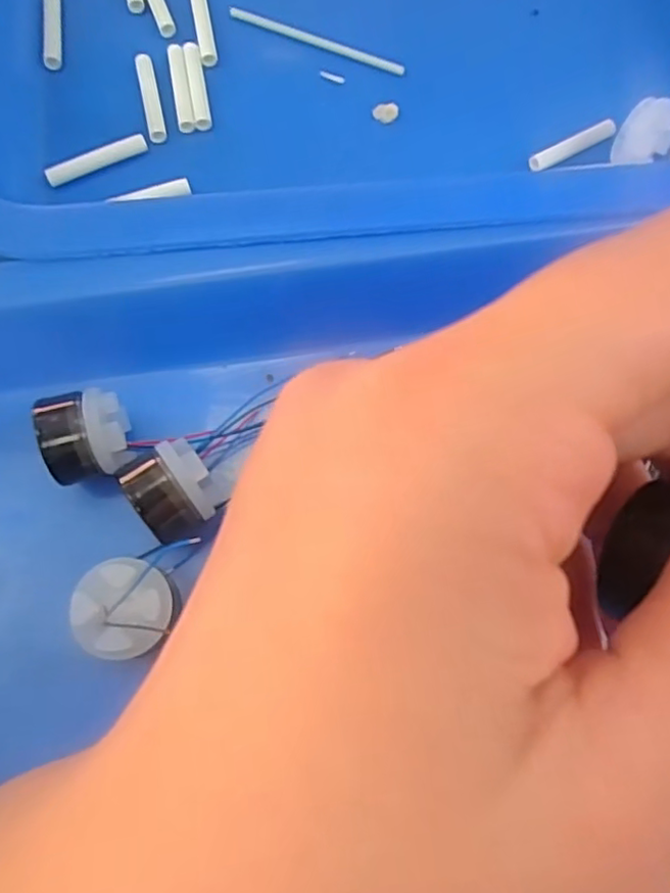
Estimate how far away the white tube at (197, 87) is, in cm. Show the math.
Endpoints: (190, 42), (204, 130)
True span ≈ 2.8 cm
Apparent span = √((204 − 190)² + (130 − 42)²) = 89 px
Focal length ≈ 630 px
Depth = focal length × true span ÷ apparent span = 630 × 2.8 ÷ 89 = 19.8 cm
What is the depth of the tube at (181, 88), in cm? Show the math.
Endpoints: (173, 44), (187, 133)
True span ≈ 2.8 cm
Apparent span = √((187 − 173)² + (133 − 44)²) = 90 px
Depth = focal length × true span ÷ apparent span = 630 × 2.8 ÷ 90 = 19.6 cm
